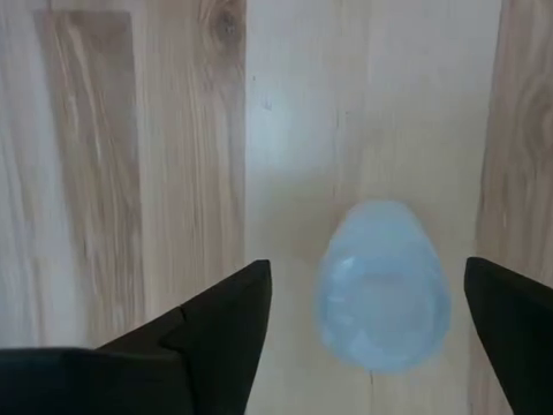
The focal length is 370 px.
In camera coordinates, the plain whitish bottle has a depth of 3.6 in.
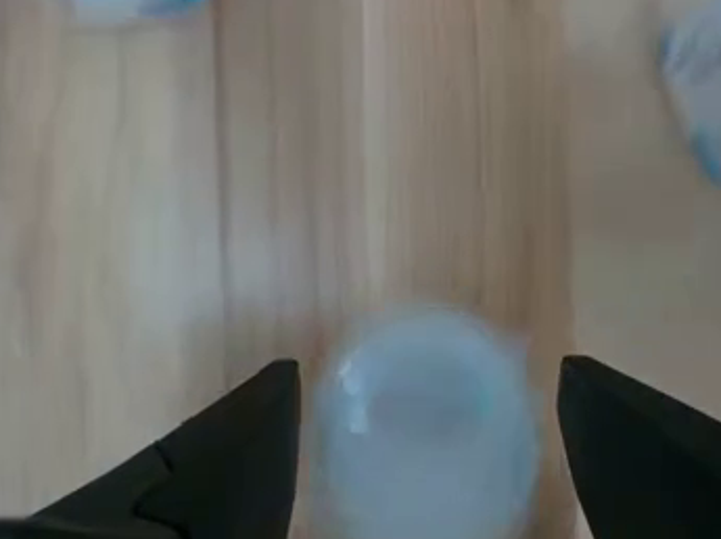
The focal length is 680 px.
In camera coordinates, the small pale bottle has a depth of 5.7 in.
